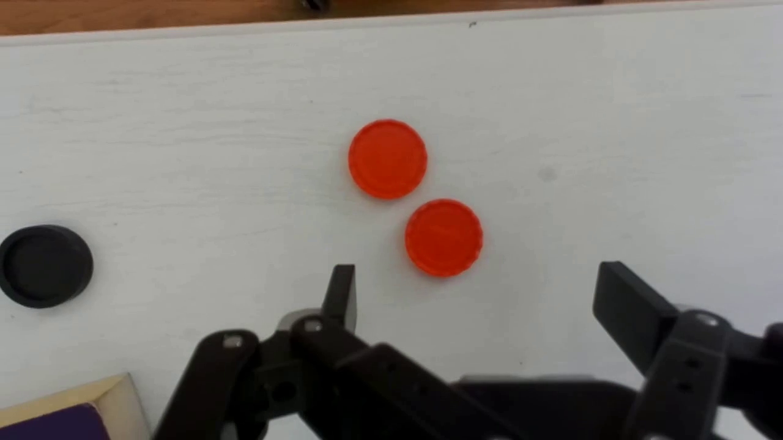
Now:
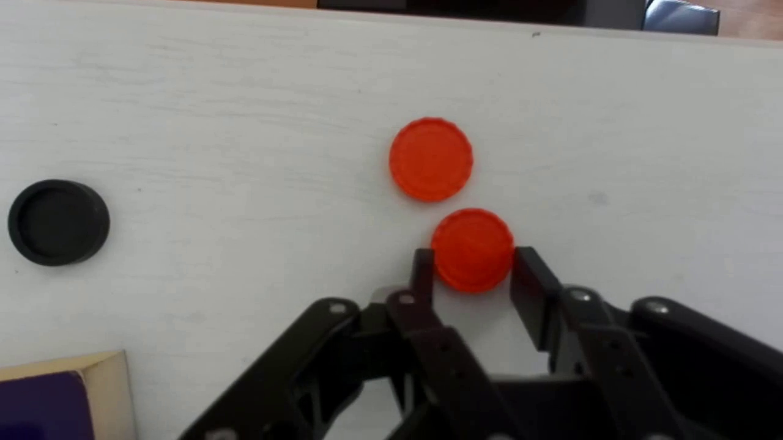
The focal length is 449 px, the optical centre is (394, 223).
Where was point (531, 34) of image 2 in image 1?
[468, 24]
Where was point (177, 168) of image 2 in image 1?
[148, 199]
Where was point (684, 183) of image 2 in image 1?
[625, 150]
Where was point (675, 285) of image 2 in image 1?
[624, 245]
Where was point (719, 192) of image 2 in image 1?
[657, 154]
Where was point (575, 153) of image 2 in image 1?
[522, 135]
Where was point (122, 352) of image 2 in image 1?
[127, 375]
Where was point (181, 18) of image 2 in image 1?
[124, 50]
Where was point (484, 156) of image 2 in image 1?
[437, 148]
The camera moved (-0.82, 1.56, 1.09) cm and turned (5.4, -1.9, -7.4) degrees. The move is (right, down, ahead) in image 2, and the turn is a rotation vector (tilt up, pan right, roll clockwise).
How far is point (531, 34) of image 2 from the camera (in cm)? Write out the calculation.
Same point in image 1: (468, 24)
Lens distortion: small
Corrected for the turn = (468, 24) rotated by (-5.4, 1.9, 7.4) degrees = (502, 83)
Parallax in y = 83 - 34 = 49 px
Pixels from centre = 83 - 223 = -140 px
Depth = (focal length × move down - pixels from centre × move ahead) / parallax = (449 × 1.56 - (-140) × 1.09) / 49 = (700.44 - (-152.6)) / 49 = 853.04 / 49 = 17.4 cm
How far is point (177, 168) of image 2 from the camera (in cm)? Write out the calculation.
Same point in image 1: (148, 199)
Lens distortion: small
Corrected for the turn = (148, 199) rotated by (-5.4, 1.9, 7.4) degrees = (170, 211)
Parallax in y = 211 - 168 = 43 px
Pixels from centre = 211 - 223 = -12 px
Depth = (focal length × move down - pixels from centre × move ahead) / parallax = (449 × 1.56 - (-12) × 1.09) / 43 = (700.44 - (-13.08)) / 43 = 713.52 / 43 = 16.6 cm
